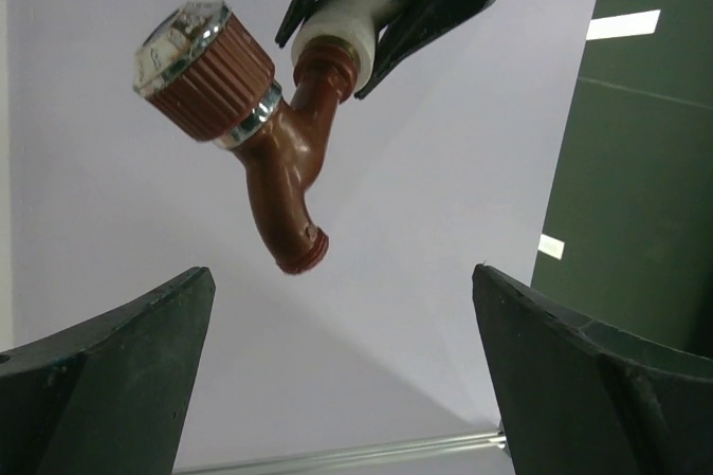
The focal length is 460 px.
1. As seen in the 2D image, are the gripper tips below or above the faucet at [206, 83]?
The gripper tips appear below the faucet at [206, 83] in the 2D image.
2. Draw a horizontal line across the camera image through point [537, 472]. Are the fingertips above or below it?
The fingertips appear above point [537, 472] in the camera image.
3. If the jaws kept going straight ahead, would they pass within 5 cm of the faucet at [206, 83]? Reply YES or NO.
NO
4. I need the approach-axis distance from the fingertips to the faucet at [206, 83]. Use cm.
Still 3.0 cm.
